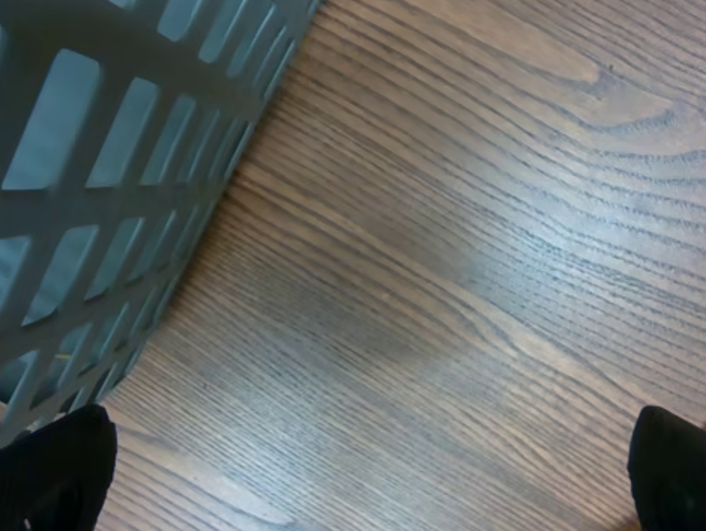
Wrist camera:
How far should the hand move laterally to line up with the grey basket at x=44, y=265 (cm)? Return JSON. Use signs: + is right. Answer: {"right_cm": -7.1}
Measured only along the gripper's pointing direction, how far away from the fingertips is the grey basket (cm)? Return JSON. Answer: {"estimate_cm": 2.5}
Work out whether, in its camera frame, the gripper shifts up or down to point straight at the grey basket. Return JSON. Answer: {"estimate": "up"}
